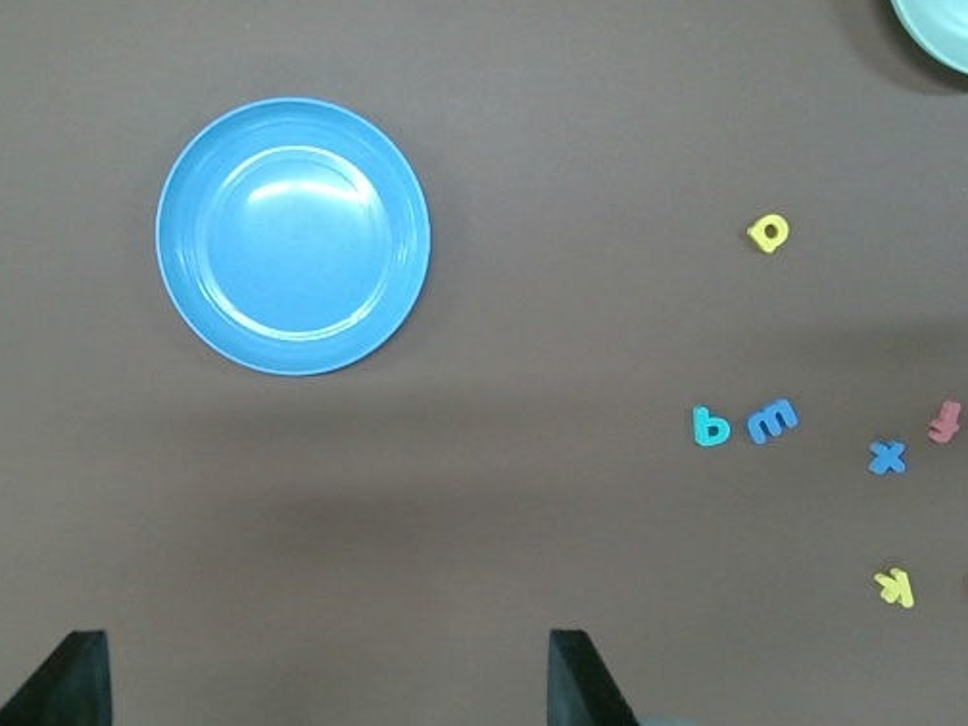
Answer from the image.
Operator: how far is the hand from the blue plate at (x=292, y=237) at the finger tips
Measure in centimeters.
Robot: Roughly 42.3 cm.
